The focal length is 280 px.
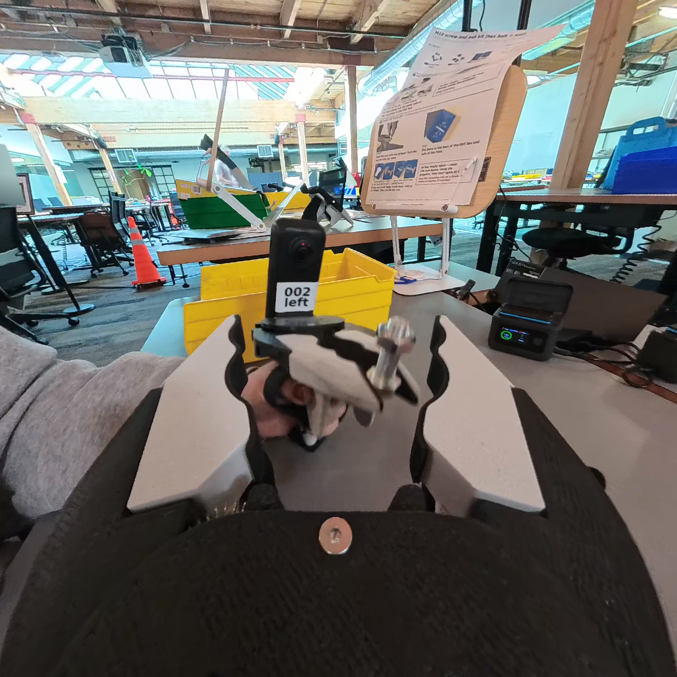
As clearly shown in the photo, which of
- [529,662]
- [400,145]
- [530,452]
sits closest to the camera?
[529,662]

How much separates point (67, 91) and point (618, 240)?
8.144 metres

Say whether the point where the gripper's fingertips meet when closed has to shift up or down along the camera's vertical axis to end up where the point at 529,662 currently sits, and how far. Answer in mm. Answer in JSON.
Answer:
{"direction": "down", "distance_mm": 56}

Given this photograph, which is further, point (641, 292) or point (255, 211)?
point (255, 211)

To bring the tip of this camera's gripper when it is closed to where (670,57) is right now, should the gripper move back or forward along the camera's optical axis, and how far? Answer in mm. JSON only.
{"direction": "forward", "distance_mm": 2846}

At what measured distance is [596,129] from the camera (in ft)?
6.931

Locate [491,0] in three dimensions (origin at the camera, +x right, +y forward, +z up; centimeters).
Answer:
(189.3, 352.6, 419.1)

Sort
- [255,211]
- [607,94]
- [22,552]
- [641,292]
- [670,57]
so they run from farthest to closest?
[670,57] → [607,94] → [255,211] → [641,292] → [22,552]

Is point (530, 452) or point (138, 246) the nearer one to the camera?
point (530, 452)

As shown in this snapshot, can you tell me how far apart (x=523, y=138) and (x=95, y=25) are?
246.19 inches

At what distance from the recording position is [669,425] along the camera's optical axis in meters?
0.266

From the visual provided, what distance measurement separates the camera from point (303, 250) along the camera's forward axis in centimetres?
23.8

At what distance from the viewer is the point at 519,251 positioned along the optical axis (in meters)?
3.117

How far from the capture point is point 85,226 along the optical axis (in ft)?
11.733

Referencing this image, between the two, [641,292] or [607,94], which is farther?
[607,94]

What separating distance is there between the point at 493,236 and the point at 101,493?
2.430m

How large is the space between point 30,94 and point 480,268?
25.459ft

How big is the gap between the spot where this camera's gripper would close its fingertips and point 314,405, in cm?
6.1

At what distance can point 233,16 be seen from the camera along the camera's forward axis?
4.452 metres

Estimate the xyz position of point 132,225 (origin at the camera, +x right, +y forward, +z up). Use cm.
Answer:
(-225.4, 310.6, 123.2)

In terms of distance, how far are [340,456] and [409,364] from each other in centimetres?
17.1

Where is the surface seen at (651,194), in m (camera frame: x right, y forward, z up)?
(1.386, 1.257, 0.637)

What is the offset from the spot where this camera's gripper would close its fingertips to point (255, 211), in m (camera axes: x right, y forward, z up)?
(-0.295, 0.861, 0.442)

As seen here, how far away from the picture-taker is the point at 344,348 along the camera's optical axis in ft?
0.661

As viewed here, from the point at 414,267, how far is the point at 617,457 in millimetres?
616

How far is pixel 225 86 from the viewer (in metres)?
0.560

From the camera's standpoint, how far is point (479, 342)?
418 mm
